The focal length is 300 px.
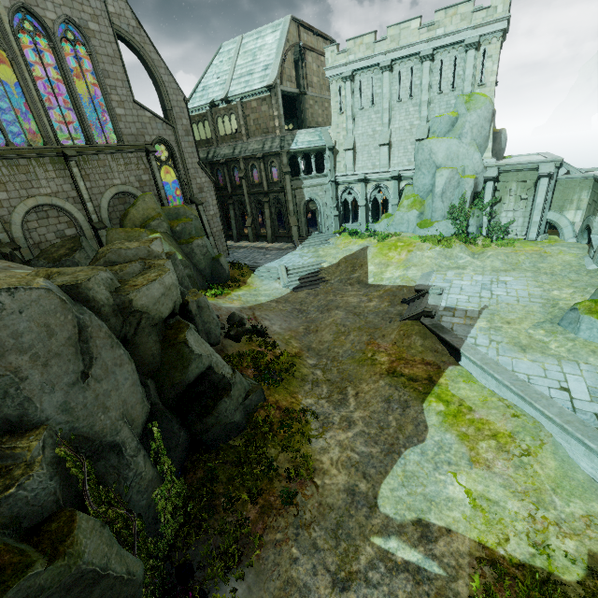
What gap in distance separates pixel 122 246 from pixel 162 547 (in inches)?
400

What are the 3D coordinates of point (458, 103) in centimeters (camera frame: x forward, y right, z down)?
(2361, 1258, -1546)

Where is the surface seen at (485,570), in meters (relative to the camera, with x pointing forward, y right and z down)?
(7.33, 4.57, 6.66)

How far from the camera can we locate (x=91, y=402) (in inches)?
280

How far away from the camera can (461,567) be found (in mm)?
7473

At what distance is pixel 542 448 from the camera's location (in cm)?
966

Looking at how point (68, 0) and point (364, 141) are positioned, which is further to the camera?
point (364, 141)

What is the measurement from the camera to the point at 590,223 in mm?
20609

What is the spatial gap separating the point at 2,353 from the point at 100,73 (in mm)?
22489

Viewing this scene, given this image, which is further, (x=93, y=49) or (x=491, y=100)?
(x=491, y=100)

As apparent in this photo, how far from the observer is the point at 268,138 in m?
30.1

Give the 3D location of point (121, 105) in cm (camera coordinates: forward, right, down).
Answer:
(2114, -1252, -1371)

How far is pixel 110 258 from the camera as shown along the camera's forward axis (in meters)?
11.4

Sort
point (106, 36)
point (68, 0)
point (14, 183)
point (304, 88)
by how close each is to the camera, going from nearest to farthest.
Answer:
point (14, 183) < point (68, 0) < point (106, 36) < point (304, 88)

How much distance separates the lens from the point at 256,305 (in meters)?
21.4

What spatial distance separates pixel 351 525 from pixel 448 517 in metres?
2.77

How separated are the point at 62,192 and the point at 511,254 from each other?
101ft

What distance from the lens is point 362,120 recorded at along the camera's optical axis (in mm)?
27859

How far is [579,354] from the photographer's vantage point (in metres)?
12.0

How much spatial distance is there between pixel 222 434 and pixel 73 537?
603cm

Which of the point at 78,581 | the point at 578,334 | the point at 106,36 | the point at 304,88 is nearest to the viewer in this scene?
the point at 78,581

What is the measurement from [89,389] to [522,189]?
30.1 metres

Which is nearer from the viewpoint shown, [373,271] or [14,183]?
[14,183]
